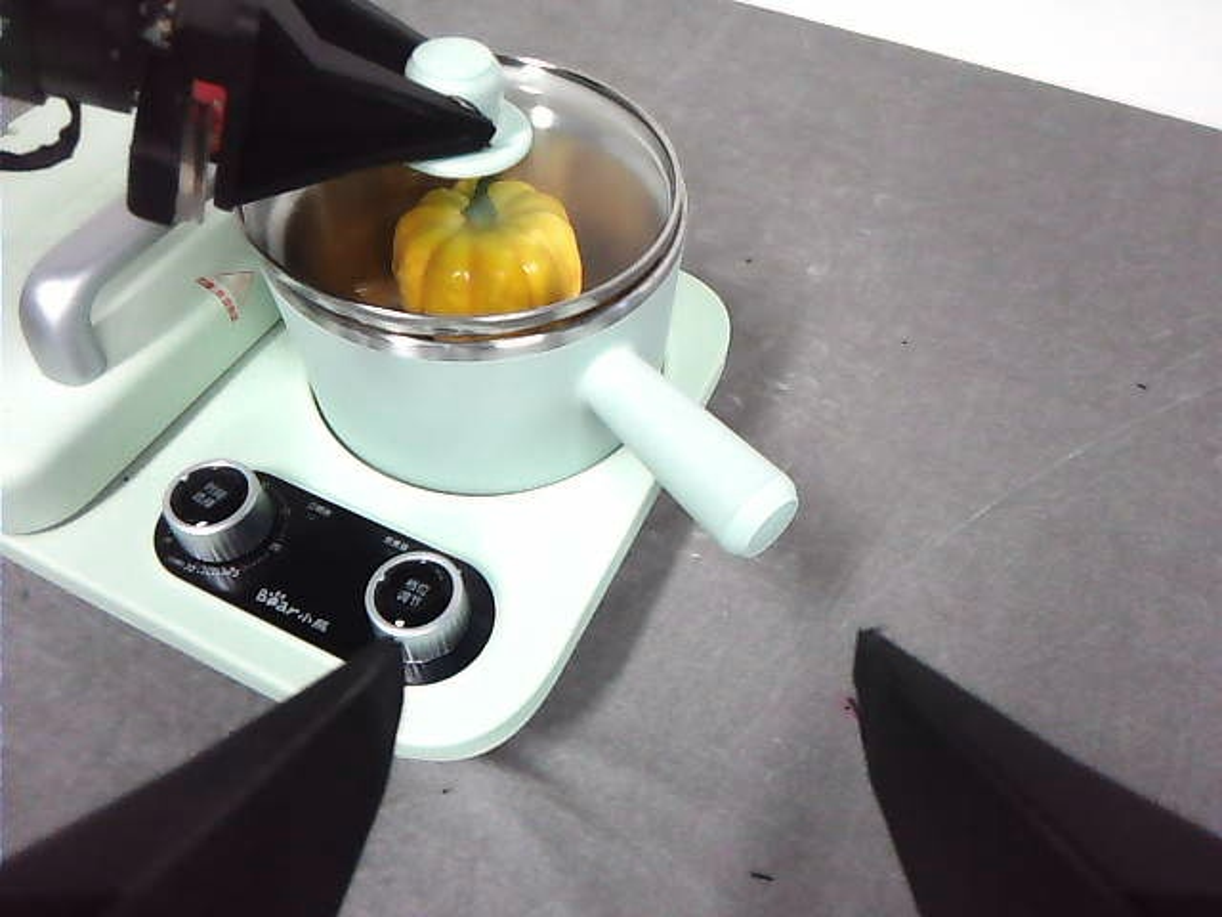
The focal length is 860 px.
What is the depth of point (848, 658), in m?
0.368
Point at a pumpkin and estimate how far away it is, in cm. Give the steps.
Position in the image: (485, 247)
Endpoints: (394, 247), (577, 247)
Size in pixels = 577 - 394 = 183 px
Physical size: about 7.7 cm
Depth = focal length * physical size / size in pixels = 860 * 7.7 / 183 = 36.2 cm
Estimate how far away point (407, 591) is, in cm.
29.3
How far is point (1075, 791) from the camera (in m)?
0.079
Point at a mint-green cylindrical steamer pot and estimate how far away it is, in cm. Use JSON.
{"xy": [510, 402], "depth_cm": 29.6}
